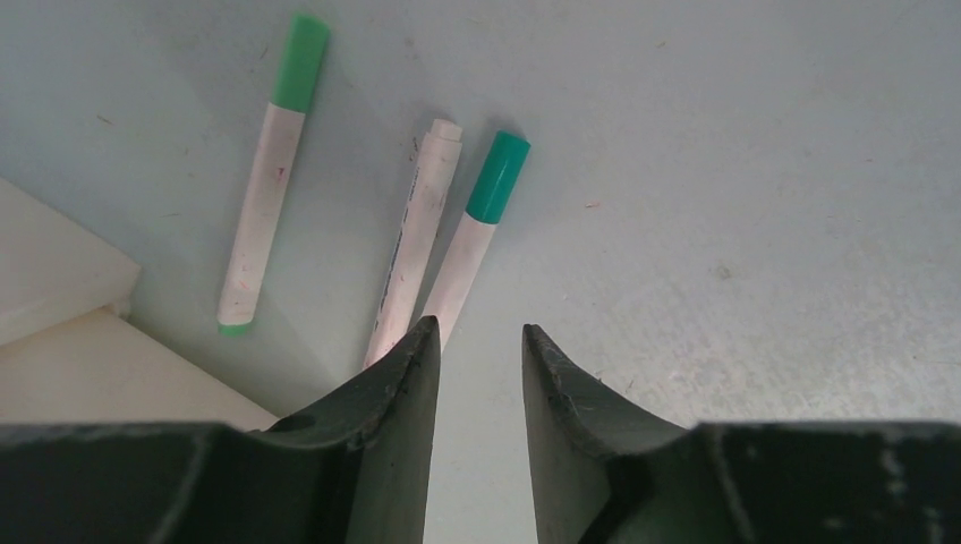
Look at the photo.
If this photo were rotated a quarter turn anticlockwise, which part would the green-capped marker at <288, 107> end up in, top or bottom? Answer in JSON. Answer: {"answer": "bottom"}
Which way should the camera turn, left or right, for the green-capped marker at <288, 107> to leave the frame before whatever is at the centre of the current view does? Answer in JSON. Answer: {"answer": "right"}
